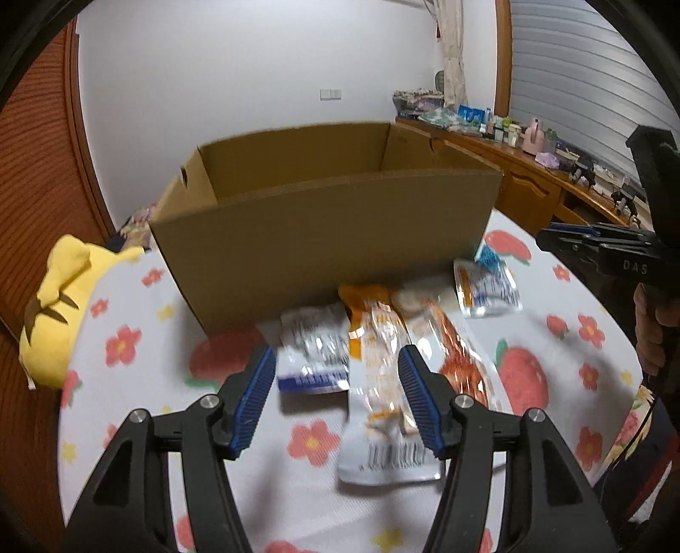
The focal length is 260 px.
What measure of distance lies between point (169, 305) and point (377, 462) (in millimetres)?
252

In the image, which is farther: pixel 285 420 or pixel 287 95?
pixel 287 95

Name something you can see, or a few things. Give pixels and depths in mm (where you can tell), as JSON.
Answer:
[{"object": "open cardboard box", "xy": [323, 230], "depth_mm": 181}, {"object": "yellow plush toy", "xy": [60, 306]}, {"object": "orange-red packet", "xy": [455, 353], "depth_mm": 184}]

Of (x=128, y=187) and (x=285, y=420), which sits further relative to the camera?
(x=128, y=187)

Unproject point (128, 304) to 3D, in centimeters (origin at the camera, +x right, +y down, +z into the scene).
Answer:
(-25.4, 2.6, 24.2)

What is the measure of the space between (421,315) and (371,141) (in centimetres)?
29.7

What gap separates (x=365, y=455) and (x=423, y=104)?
7.117ft

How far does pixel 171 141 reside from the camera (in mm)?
1400

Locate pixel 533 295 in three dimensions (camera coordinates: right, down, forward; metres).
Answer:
(0.232, 0.015, 0.247)

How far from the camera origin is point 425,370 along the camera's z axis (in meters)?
0.09

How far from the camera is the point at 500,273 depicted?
0.25m

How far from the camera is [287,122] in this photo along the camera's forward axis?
1.66 m

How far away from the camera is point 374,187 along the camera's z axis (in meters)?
0.17

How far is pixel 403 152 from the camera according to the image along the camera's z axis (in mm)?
346

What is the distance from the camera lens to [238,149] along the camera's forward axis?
0.31 metres

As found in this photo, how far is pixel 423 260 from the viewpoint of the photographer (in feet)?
0.81

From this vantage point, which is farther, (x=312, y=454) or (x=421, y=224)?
(x=421, y=224)
